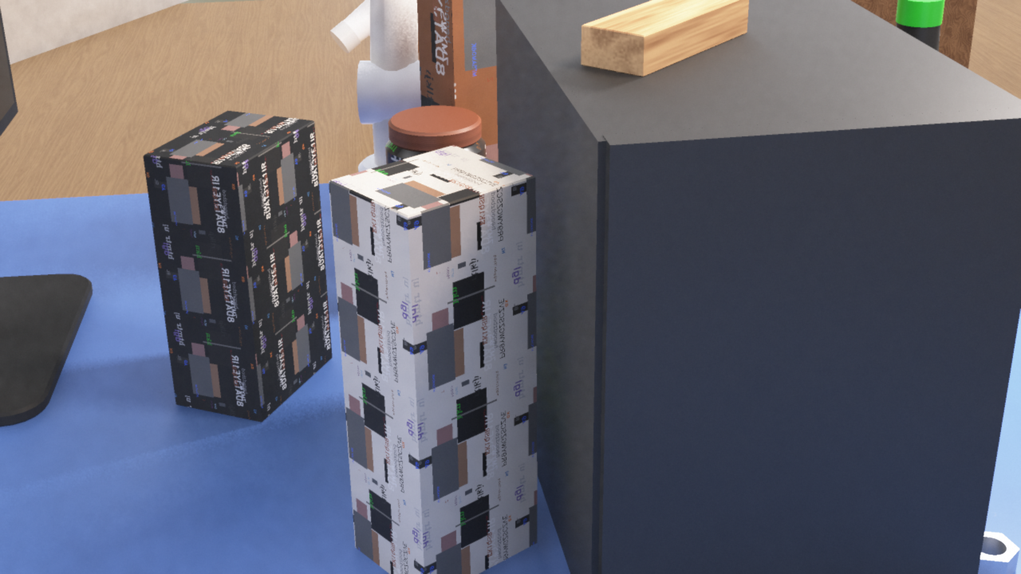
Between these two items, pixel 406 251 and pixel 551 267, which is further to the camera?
pixel 551 267

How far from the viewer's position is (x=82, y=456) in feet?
2.735

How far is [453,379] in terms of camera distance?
0.662 metres

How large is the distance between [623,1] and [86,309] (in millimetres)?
481

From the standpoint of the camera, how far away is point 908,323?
2.048 feet

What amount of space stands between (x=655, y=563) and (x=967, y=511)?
159mm

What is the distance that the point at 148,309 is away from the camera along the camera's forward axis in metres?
1.020

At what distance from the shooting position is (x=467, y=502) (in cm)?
69.8

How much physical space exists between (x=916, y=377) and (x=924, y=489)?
2.53 inches

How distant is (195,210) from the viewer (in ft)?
2.685

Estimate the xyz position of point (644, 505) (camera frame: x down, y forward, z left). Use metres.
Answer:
(0.103, 0.643, -0.063)

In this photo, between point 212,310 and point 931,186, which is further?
point 212,310

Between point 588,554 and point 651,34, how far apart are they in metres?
0.253

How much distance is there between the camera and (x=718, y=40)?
0.704m

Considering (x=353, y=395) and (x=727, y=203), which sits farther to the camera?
(x=353, y=395)

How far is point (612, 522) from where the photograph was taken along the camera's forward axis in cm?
64.3

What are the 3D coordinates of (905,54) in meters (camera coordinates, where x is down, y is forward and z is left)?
(-0.117, 0.686, -0.199)
